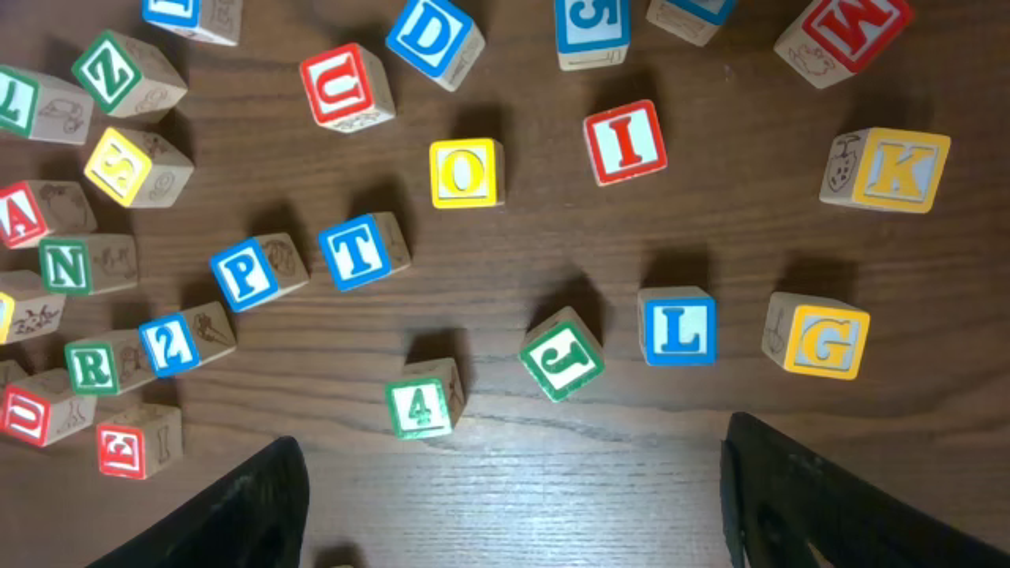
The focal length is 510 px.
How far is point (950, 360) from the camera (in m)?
0.24
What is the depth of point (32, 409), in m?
0.29
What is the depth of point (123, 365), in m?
0.28
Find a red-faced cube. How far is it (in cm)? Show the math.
Location: (622, 133)
Endpoints: (590, 152), (659, 133)
Apparent size = sqrt((659 - 590)^2 + (152 - 133)^2) = 72 px
Physical size: about 3.0 cm
Depth = focal length * physical size / apparent size = 510 * 3.0 / 72 = 21.2 cm
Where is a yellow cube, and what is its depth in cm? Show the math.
Location: (467, 183)
Endpoints: (430, 175), (503, 172)
Apparent size = sqrt((503 - 430)^2 + (175 - 172)^2) = 73 px
Physical size: about 3.3 cm
Depth = focal length * physical size / apparent size = 510 * 3.3 / 73 = 23.1 cm
